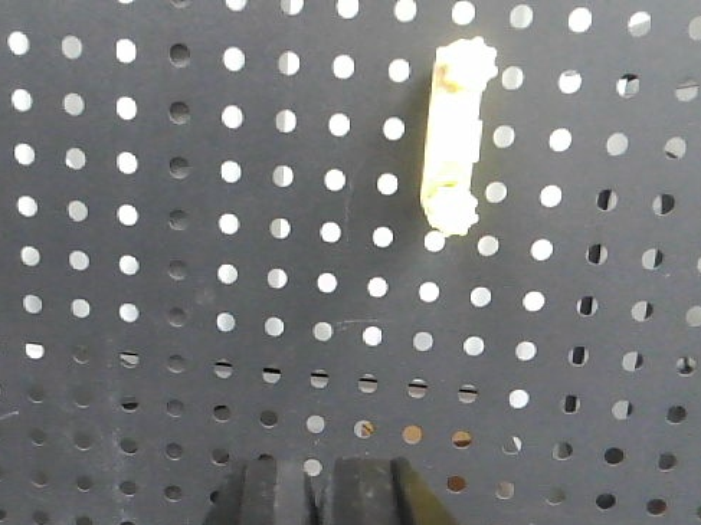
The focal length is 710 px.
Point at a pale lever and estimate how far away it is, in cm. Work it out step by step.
Location: (454, 135)
Opposite edges: (443, 233), (469, 39)
Apparent span = sqrt((469 - 443)**2 + (233 - 39)**2) = 196 px
Real span ~ 5.3 cm
Distance from the camera = focal length * real span / apparent span = 710 * 5.3 / 196 = 19.2 cm
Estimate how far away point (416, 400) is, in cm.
23.3
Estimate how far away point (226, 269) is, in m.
0.23
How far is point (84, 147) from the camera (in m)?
0.22
